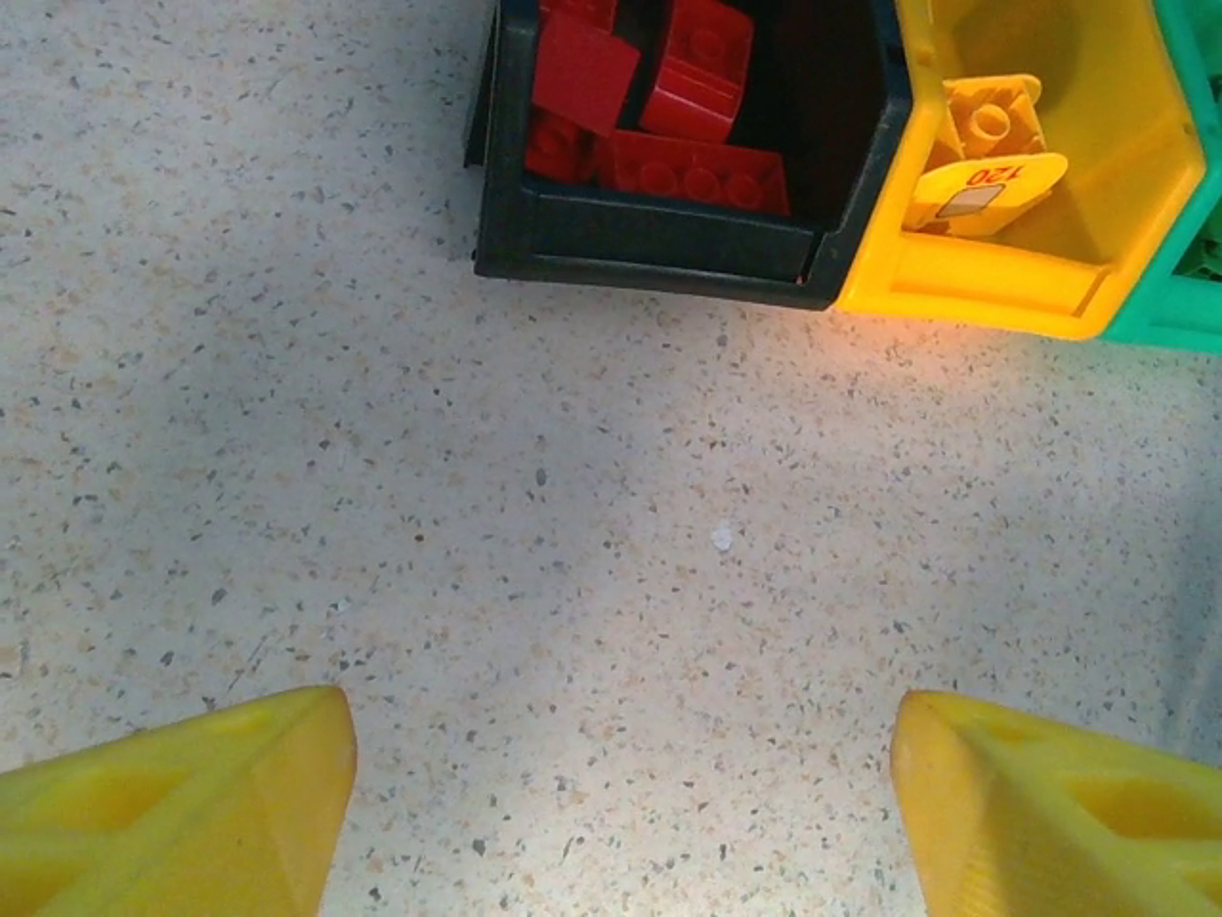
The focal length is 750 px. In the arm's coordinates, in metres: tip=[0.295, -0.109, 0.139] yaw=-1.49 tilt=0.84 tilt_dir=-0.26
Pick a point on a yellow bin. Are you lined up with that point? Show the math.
Yellow bin: at (974, 287)
Going straight down, the gripper lands at: (464, 706)
Error right in the image ≈ 0.163 m
Error up in the image ≈ 0.141 m
Image right, in the arm's axes = (cos(yaw), sin(yaw)) = (cos(-1.49), sin(-1.49)) = (0.081, -0.997)
Image up, in the arm's axes = (-sin(yaw), cos(yaw)) = (0.997, 0.081)
Move = error right * image right + error up * image up = 0.163 * (0.081, -0.997) + 0.141 * (0.997, 0.081) = (0.154, -0.151) m
New position = tip + move = (0.295, -0.109) + (0.154, -0.151) = (0.449, -0.260) m
Distance to move = sqrt(0.154^2 + (-0.151)^2) = 0.216 m
Lined up (within 0.02 m)? 0.216 >= 0.02, so no
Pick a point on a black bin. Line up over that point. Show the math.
Black bin: at (650, 239)
Going straight down, the gripper lands at: (464, 706)
Error right in the image ≈ 0.040 m
Error up in the image ≈ 0.132 m
Image right, in the arm's axes = (cos(yaw), sin(yaw)) = (cos(-1.49), sin(-1.49)) = (0.081, -0.997)
Image up, in the arm's axes = (-sin(yaw), cos(yaw)) = (0.997, 0.081)
Move = error right * image right + error up * image up = 0.040 * (0.081, -0.997) + 0.132 * (0.997, 0.081) = (0.135, -0.029) m
New position = tip + move = (0.295, -0.109) + (0.135, -0.029) = (0.430, -0.138) m
Distance to move = sqrt(0.135^2 + (-0.029)^2) = 0.138 m
Lined up before moving (within 0.02 m)? 0.138 >= 0.02, so no
